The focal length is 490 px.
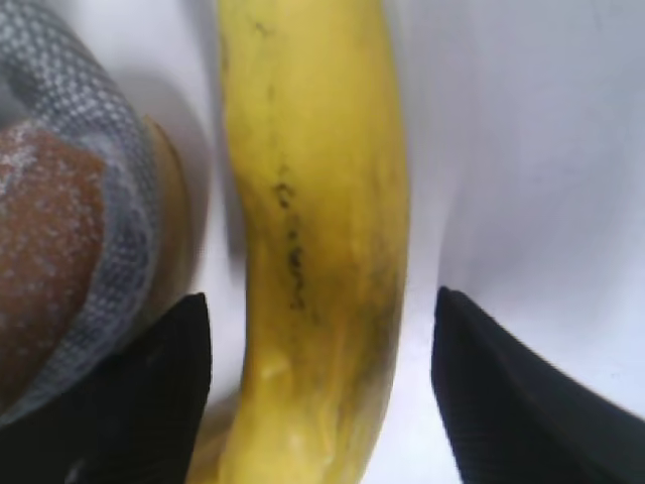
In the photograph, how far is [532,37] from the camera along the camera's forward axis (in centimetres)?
11.9

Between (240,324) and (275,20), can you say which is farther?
(240,324)

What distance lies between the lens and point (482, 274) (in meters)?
0.136

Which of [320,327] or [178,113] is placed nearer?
[320,327]

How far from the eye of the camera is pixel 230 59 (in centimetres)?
9.6

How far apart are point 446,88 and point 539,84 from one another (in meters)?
0.022

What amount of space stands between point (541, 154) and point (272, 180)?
72mm

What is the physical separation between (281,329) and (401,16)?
8.2 cm

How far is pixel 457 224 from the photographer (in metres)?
0.134

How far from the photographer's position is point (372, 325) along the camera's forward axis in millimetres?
99

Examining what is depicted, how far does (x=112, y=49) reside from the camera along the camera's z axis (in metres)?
0.145

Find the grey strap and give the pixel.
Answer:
[125,232]

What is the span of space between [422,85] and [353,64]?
0.135ft

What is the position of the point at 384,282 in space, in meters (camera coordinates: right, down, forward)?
(0.012, 0.012, 0.098)

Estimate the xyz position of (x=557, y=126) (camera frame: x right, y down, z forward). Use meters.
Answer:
(0.057, -0.024, 0.122)

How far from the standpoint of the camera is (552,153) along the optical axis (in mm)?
124

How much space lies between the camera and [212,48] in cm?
13.9

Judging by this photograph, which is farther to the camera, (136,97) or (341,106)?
(136,97)
